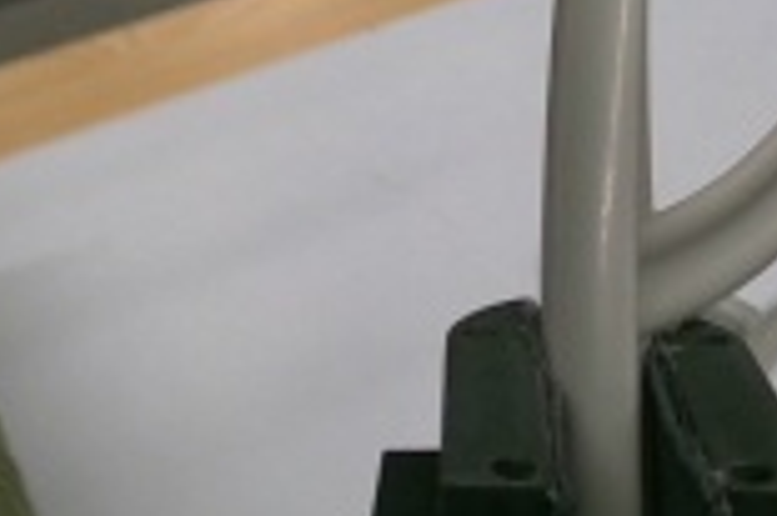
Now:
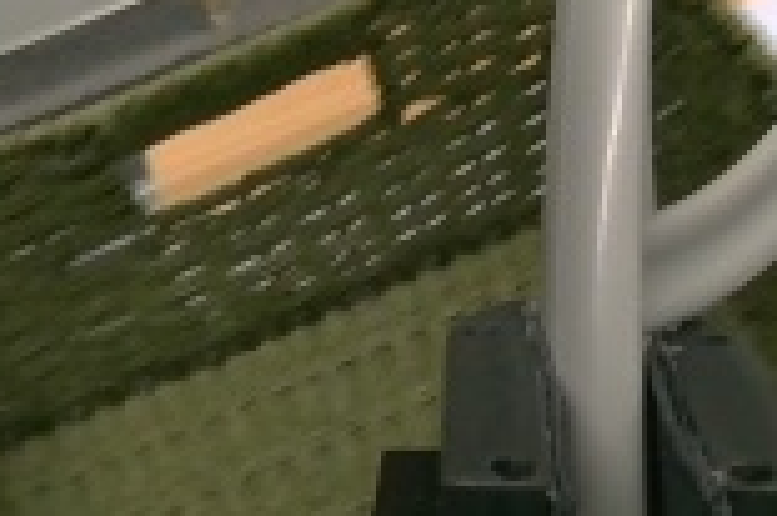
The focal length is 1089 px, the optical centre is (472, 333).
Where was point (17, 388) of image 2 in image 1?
out of view
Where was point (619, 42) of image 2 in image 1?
moved
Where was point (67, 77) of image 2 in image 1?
out of view
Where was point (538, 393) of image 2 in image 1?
on the gripper
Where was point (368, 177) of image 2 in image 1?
out of view
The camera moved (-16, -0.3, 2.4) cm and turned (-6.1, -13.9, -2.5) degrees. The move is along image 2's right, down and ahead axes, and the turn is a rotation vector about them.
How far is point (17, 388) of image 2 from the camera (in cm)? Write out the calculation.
In image 1: out of view, so can't triangulate
Estimated depth ~ 35.3 cm
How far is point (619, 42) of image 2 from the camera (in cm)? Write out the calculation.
In image 1: it moved, so can't triangulate
Estimated depth ~ 9.3 cm
